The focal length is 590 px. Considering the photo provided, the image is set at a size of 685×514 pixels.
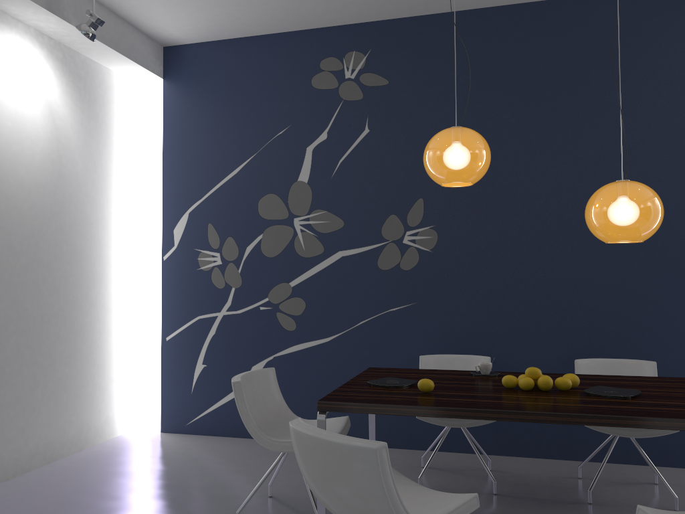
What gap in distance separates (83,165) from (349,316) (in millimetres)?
2489

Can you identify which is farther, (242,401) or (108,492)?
(108,492)

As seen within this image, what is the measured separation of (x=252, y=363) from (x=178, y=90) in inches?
100

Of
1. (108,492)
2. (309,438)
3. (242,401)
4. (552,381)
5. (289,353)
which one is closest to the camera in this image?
(309,438)

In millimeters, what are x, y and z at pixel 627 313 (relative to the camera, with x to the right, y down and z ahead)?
(2084, 414, 4344)

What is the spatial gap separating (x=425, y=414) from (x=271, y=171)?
3.03 metres

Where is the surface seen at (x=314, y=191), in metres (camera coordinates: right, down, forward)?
(-0.23, -0.56, 5.01)

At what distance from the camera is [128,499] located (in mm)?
3669

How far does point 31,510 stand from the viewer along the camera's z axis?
349 centimetres

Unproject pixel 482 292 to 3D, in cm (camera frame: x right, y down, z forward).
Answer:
(109, 28, 462)

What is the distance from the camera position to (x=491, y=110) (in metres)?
4.65

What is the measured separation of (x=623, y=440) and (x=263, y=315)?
295 cm

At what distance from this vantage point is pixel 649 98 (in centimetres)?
436

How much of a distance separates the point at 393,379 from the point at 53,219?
292 centimetres

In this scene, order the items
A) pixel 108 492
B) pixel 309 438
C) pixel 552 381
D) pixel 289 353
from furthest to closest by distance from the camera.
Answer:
1. pixel 289 353
2. pixel 108 492
3. pixel 552 381
4. pixel 309 438

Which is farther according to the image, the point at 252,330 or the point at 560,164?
the point at 252,330

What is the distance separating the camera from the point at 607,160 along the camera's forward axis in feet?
14.5

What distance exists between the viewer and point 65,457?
457 centimetres

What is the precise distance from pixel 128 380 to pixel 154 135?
2.34 metres

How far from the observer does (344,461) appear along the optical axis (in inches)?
78.9

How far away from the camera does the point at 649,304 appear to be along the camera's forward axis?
14.1 ft

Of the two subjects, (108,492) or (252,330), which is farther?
(252,330)

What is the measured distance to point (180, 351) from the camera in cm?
528
